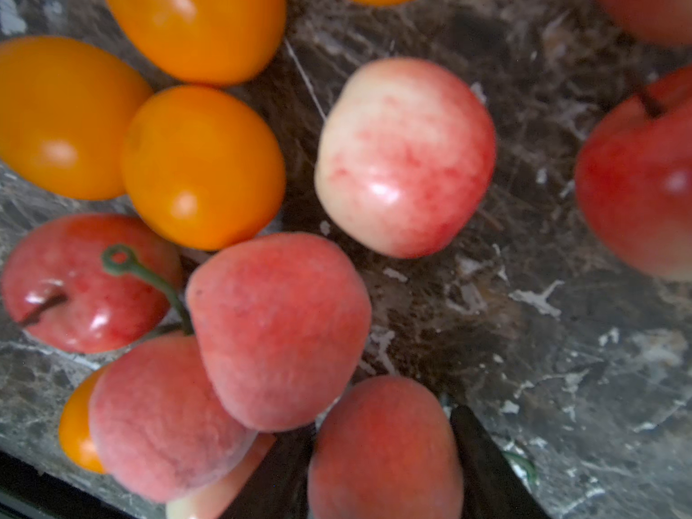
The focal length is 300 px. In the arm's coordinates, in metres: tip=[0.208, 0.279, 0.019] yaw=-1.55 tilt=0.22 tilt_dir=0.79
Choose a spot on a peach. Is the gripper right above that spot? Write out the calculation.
Peach: at (386, 472)
Where the gripper would land: (389, 399)
Gap right in the image ≈ 0.004 m
Gap up in the image ≈ 0.013 m (as if seen from straight overhead; perspective puts the point's pixel below the landing spot)
Image right, in the arm's axes = (cos(yaw), sin(yaw)) = (cos(-1.55), sin(-1.55)) = (0.021, -1.000)
Image up, in the arm's axes = (-sin(yaw), cos(yaw)) = (1.000, 0.021)
Move = gap right · image right + gap up · image up = 0.004 · (0.021, -1.000) + 0.013 · (1.000, 0.021) = (0.013, -0.004) m
Goal = tip + move = (0.208, 0.279) + (0.013, -0.004) = (0.221, 0.275) m
Length of the move = √(0.013² + (-0.004)²) = 0.014 m
Lined up (within 0.02 m)? 0.014 < 0.02, so yes
